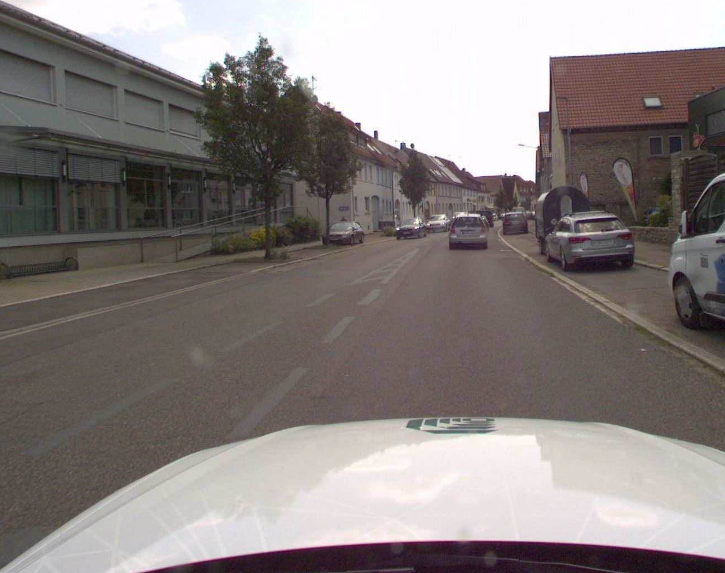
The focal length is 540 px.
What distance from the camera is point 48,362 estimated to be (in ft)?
24.6

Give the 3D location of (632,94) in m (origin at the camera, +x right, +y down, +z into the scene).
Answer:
(18.91, -13.11, 34.07)

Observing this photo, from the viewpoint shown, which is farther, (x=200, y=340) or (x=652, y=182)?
(x=652, y=182)

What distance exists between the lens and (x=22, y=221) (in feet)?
63.5

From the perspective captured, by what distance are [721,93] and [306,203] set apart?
99.3 feet

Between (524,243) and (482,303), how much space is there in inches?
642

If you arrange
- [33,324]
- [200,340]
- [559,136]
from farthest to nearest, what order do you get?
1. [559,136]
2. [33,324]
3. [200,340]

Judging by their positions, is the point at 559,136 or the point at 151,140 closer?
the point at 151,140

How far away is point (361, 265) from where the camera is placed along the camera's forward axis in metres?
17.9

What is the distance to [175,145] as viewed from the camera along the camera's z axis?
26.1 meters

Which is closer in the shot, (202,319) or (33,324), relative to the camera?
(202,319)

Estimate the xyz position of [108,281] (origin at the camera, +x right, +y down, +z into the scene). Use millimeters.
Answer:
(-7062, -260, 16803)

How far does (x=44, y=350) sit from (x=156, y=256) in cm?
1685

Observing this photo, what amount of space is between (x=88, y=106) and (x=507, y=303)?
18853 millimetres

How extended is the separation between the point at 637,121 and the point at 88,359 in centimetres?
3535

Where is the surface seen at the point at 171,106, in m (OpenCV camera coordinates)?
(-8.74, -8.38, 26.00)

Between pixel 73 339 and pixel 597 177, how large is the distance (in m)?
33.5

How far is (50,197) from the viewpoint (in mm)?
20139

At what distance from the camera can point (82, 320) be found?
10.6m

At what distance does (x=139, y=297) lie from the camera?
13.5 m

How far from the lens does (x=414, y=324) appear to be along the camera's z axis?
25.0ft

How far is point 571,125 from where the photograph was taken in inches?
1335

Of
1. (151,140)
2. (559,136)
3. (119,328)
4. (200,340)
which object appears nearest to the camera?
(200,340)
